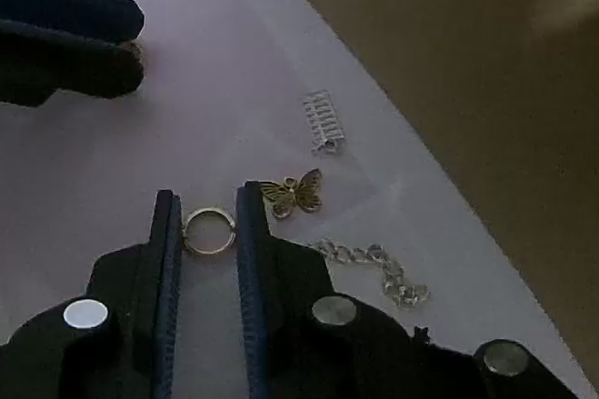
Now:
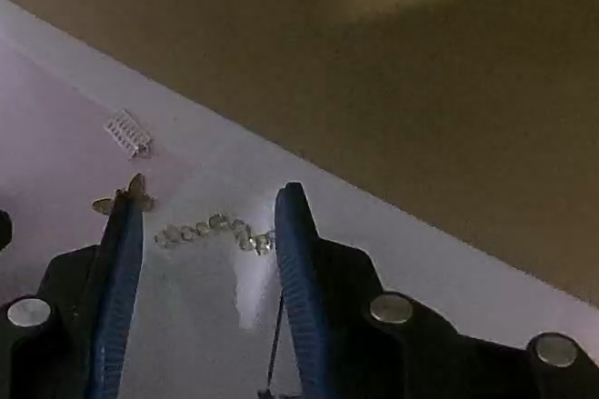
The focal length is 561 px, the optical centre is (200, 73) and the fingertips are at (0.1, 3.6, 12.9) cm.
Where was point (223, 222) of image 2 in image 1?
[380, 258]
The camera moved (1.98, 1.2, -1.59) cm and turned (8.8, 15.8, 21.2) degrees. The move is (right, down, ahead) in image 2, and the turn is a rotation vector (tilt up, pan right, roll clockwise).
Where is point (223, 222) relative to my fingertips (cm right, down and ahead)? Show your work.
Same point in image 1: (380, 258)
Lens distortion: too large to triangulate
Depth ≈ 14.3 cm
Right of the camera = (x − centre x) × depth / focal length = (223 − 200) × 14.3 / 561 = 0.6 cm
Down from the camera = (y − centre y) × depth / focal length = (222 − 73) × 14.3 / 561 = 3.8 cm
Offset = (right, down, depth) − fingertips = (0.6, 3.8, 14.3) − (0.1, 3.6, 12.9) = (0.5, 0.2, 1.4) cm
Between the fingers? maybe
